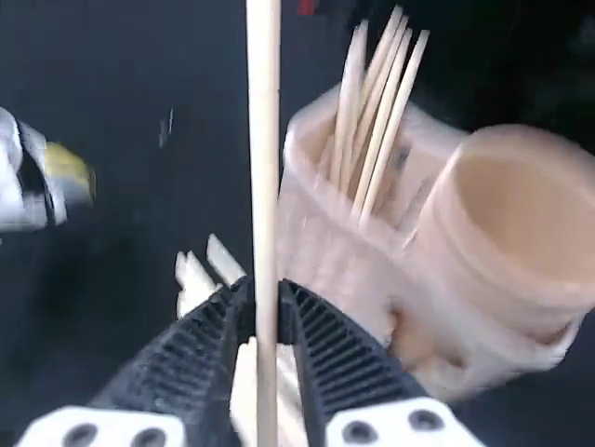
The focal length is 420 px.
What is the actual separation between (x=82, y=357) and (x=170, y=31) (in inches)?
14.02

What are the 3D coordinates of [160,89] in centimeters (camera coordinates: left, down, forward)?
(13.1, -12.7, 42.1)

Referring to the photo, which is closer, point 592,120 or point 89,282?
point 89,282

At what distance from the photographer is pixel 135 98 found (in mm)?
410

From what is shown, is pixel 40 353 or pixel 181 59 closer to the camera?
pixel 40 353

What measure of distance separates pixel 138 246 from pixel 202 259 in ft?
0.164

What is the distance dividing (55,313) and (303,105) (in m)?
0.302

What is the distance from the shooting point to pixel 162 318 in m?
0.301

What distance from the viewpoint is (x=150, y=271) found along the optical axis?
31.8 centimetres

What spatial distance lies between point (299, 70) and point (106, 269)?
1.007ft

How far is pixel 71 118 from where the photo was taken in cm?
38.3

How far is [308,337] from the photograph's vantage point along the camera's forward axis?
3.95 inches

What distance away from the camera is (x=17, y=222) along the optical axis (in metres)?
0.321

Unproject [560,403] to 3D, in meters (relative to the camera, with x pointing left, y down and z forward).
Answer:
(-0.202, 0.140, 0.317)

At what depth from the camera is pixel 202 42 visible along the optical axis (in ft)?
1.544

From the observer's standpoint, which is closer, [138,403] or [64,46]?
[138,403]

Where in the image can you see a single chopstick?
(262, 140)

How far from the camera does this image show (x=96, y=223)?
331mm
